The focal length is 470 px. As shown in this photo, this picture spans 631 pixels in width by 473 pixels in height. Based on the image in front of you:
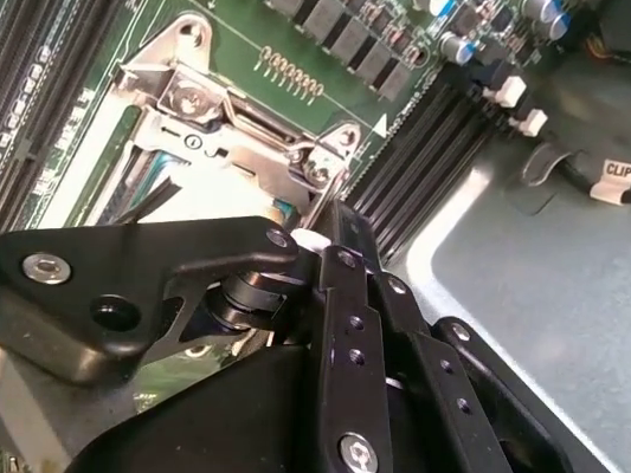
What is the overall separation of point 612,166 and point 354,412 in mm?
130

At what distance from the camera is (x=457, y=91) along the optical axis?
14.9cm

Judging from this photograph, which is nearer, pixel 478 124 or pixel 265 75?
pixel 265 75

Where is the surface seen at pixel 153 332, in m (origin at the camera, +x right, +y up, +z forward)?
(-0.025, -0.015, 0.071)

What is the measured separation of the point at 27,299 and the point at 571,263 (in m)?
0.155

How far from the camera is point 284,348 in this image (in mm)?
87

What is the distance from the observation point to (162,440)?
58 millimetres

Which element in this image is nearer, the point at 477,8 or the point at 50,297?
the point at 50,297

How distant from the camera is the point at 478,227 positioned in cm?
18.2

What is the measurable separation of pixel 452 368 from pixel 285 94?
8.3 centimetres

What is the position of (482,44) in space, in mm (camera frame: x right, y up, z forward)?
(52, 60, 146)

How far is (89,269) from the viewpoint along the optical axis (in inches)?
2.92

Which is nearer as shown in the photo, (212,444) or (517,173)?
(212,444)

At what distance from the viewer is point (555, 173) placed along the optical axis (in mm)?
166

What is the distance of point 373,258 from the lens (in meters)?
0.133

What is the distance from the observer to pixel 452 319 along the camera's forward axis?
0.391ft

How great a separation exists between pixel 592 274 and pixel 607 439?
50 millimetres

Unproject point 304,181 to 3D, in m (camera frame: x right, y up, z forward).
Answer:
(-0.003, 0.016, 0.141)

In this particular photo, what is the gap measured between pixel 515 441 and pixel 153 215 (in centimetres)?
10.1

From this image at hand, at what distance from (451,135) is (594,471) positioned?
0.111 meters

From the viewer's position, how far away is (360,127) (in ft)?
0.480

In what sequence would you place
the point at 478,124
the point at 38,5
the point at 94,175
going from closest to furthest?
the point at 38,5, the point at 94,175, the point at 478,124

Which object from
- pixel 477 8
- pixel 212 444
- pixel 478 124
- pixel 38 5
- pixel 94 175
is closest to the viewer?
pixel 212 444
